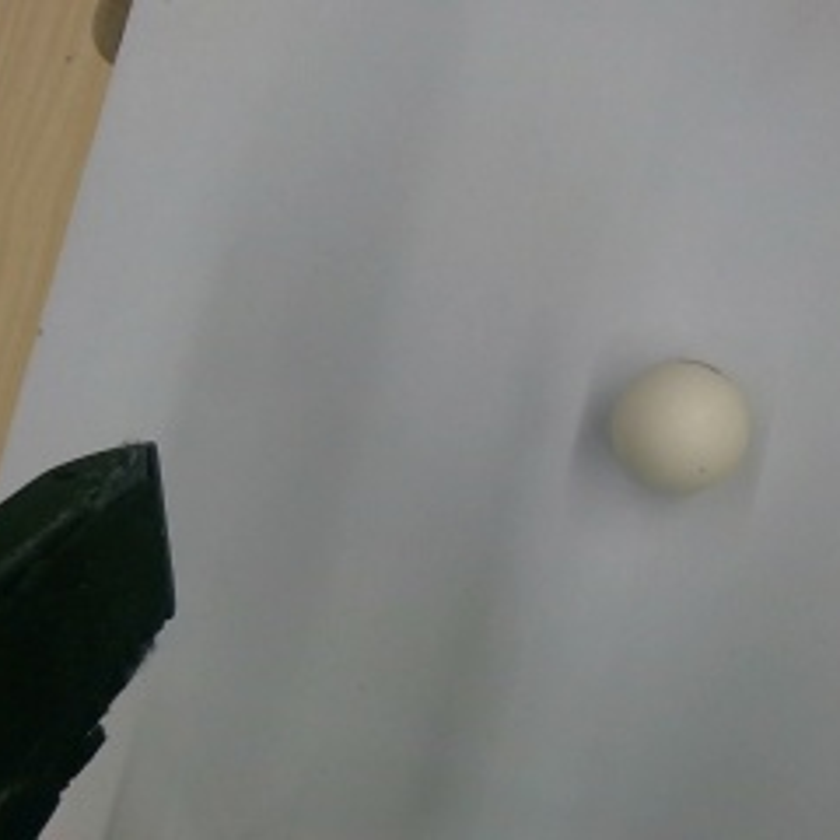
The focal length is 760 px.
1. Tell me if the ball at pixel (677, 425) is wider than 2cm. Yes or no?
yes
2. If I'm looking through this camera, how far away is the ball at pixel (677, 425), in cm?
Roughly 20.7cm from the viewpoint.
